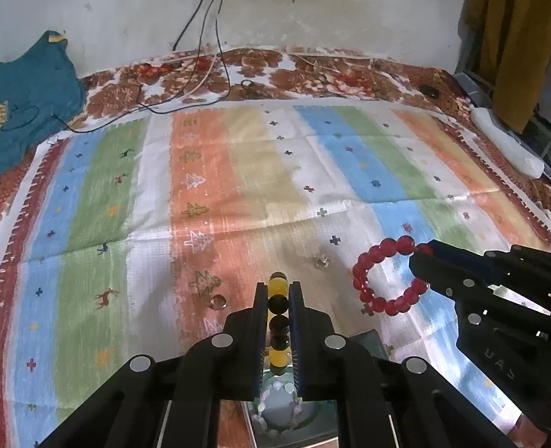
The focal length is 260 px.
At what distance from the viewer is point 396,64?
36.35 inches

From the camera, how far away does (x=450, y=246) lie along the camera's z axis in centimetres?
14.5

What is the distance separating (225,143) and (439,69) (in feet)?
3.585

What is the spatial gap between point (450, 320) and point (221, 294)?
0.323 metres

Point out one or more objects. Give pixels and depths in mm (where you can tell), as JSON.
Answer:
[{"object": "red bead bracelet", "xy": [376, 283]}, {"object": "metal tray", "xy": [363, 341]}, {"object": "yellow-and-black bead bracelet", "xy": [278, 288]}, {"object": "pale bead bracelet", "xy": [273, 421]}, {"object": "bed", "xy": [230, 185], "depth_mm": 439}, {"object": "striped cloth", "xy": [101, 223], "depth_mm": 356}]

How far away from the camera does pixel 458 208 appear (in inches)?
18.39

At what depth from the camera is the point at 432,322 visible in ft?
0.974

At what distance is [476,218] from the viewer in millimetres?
456

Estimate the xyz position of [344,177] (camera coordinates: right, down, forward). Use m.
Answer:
(0.130, -0.088, 0.479)

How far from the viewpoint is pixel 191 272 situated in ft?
1.064

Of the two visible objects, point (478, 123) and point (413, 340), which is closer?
point (413, 340)

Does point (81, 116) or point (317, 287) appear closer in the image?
point (317, 287)

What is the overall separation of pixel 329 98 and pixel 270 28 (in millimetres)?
391

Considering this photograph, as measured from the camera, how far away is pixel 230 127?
0.556 m

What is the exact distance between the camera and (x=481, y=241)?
411 millimetres

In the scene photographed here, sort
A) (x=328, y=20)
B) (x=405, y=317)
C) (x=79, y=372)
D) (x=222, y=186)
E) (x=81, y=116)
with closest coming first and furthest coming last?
(x=79, y=372)
(x=405, y=317)
(x=222, y=186)
(x=81, y=116)
(x=328, y=20)

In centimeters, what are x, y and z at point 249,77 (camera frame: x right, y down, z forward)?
(-8.2, -46.6, 74.2)

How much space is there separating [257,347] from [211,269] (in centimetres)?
26.5
